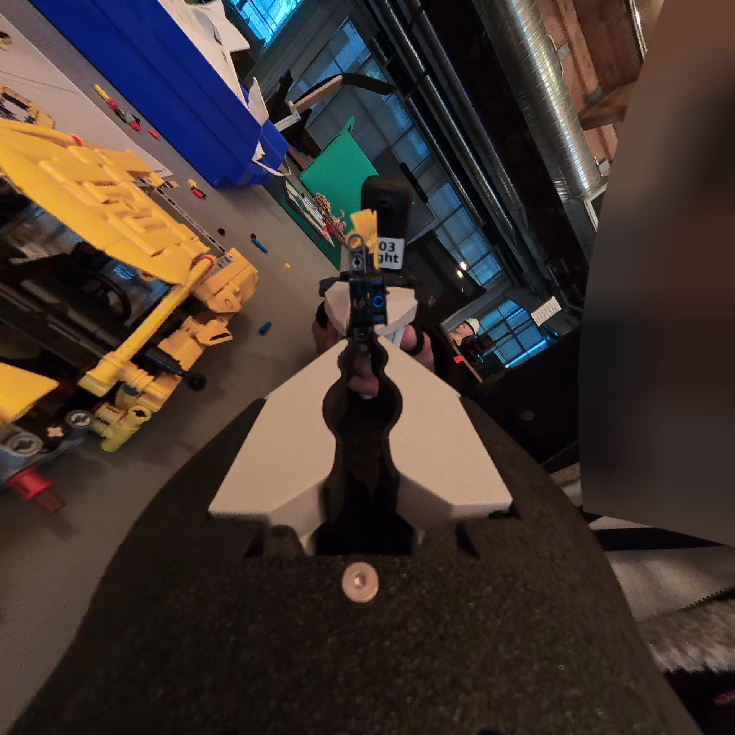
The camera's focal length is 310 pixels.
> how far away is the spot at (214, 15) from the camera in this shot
Roughly 46.3 centimetres.
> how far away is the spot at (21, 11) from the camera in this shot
Roughly 29.6 centimetres.
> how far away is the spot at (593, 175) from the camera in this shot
Roughly 312.0 centimetres.
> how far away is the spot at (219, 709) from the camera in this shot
Roughly 3.8 centimetres.
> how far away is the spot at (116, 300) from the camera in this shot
Roughly 13.3 centimetres.
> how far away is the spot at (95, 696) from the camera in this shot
Roughly 3.9 centimetres.
